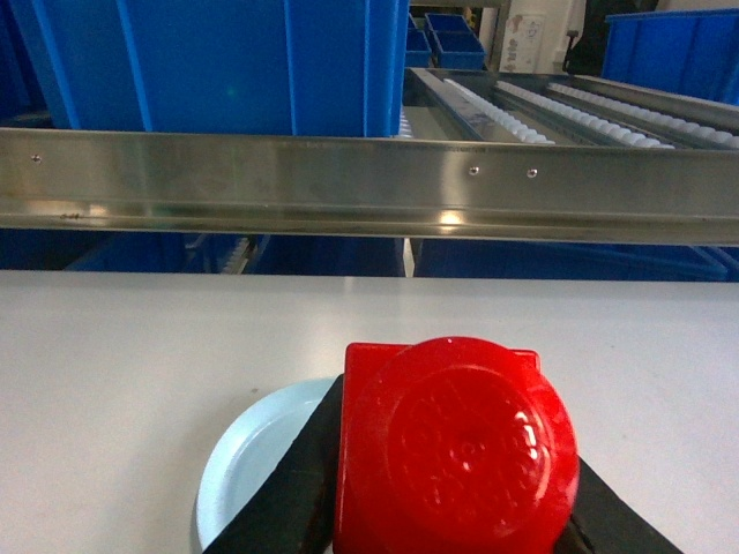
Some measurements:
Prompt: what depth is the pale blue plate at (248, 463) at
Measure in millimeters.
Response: I'd say 352 mm.

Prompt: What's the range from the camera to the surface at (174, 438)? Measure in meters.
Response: About 0.372 m from the camera.

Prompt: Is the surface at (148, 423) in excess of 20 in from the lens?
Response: No.

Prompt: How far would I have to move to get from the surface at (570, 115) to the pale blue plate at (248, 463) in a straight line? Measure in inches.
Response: Approximately 31.2 in.

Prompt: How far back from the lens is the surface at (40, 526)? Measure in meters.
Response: Close to 0.316 m.

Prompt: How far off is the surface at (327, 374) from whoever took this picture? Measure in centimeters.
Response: Roughly 43.3 cm.

